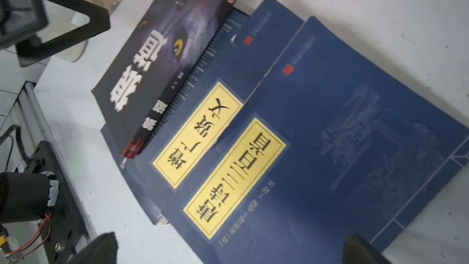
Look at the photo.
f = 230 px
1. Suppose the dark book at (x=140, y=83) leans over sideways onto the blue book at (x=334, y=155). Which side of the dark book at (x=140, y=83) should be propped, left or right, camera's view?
right
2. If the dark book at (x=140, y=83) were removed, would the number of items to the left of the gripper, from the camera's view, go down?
yes
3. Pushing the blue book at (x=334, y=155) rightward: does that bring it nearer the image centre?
no
